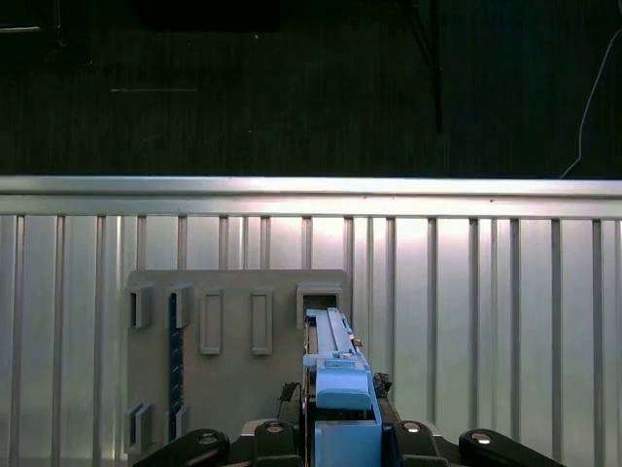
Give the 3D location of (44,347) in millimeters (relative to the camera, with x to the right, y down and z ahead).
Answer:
(-253, 104, 363)

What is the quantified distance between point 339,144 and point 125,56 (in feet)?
2.351

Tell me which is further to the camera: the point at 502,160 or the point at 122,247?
the point at 502,160

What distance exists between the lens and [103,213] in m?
0.366

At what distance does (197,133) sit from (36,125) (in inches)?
19.76

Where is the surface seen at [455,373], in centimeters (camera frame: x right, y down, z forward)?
(13.8, 12.8, 36.4)

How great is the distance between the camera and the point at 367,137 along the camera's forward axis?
1170 millimetres

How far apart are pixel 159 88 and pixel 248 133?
311 millimetres

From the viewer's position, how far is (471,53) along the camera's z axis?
3.873 ft

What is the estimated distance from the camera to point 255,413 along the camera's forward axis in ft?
1.163

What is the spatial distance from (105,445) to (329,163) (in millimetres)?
947

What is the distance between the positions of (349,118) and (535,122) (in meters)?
0.575

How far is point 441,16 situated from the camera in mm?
1181

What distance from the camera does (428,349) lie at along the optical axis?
0.365m

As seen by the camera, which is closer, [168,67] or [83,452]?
[83,452]

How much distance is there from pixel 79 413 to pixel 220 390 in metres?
0.139

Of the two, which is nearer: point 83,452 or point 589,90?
point 83,452

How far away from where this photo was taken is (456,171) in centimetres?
117.0

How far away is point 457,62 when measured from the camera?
1.178 meters

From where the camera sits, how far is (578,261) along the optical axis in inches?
14.40

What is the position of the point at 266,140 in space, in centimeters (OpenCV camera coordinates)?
(-13.1, -29.9, 117.3)
